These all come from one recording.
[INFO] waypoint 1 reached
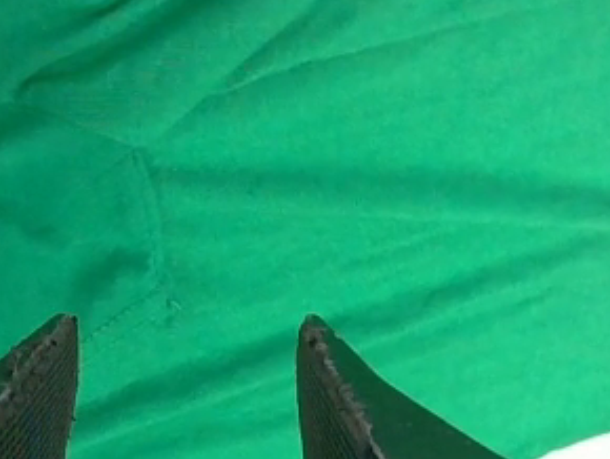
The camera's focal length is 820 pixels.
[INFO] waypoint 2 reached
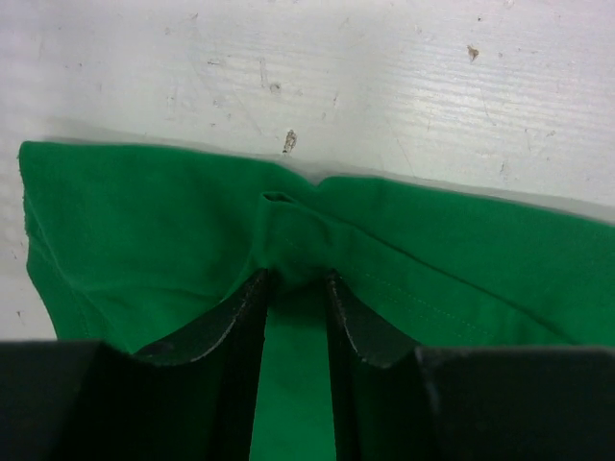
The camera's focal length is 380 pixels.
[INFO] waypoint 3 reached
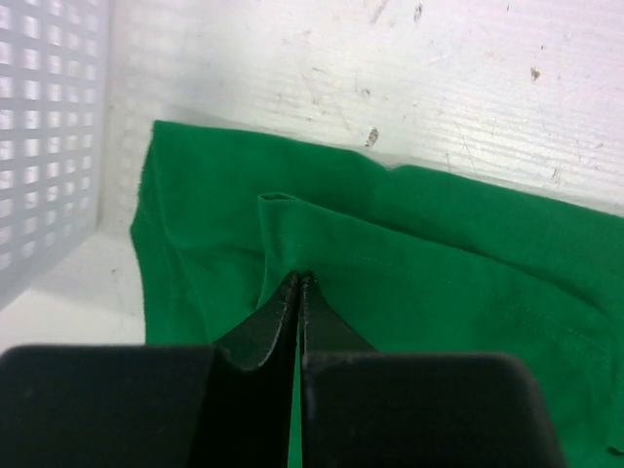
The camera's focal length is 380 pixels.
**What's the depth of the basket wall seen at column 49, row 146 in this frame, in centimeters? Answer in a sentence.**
From the look of it, the basket wall seen at column 49, row 146 is 15.5 cm from the camera.

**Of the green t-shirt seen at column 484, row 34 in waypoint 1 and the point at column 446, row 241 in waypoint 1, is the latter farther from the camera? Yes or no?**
Yes

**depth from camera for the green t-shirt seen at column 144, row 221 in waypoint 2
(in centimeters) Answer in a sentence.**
In camera coordinates, the green t-shirt seen at column 144, row 221 in waypoint 2 has a depth of 15.2 cm.

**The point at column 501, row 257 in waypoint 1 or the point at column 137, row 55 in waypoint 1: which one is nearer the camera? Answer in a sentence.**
Comparing the point at column 501, row 257 in waypoint 1 and the point at column 137, row 55 in waypoint 1, the smaller distance from the camera belongs to the point at column 137, row 55 in waypoint 1.

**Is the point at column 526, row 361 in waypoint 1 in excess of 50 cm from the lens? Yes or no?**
No

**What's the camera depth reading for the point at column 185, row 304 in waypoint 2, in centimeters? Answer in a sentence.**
The photo places the point at column 185, row 304 in waypoint 2 at a depth of 16.3 cm.

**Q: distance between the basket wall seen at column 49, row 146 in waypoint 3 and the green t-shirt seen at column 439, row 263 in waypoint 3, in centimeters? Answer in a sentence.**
distance from the basket wall seen at column 49, row 146 in waypoint 3 to the green t-shirt seen at column 439, row 263 in waypoint 3 is roughly 17.3 cm

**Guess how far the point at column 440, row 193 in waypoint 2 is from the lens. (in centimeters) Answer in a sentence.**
Seen from the camera, the point at column 440, row 193 in waypoint 2 lies at a depth of 13.8 cm.

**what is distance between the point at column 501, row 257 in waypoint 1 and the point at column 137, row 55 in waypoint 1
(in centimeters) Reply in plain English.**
Straight-line distance, the point at column 501, row 257 in waypoint 1 to the point at column 137, row 55 in waypoint 1: 15.8 cm.

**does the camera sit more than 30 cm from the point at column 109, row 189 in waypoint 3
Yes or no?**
No

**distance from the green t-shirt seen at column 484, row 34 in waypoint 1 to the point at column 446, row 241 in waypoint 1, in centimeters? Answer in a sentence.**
The real-world distance between the green t-shirt seen at column 484, row 34 in waypoint 1 and the point at column 446, row 241 in waypoint 1 is approximately 7.1 cm.

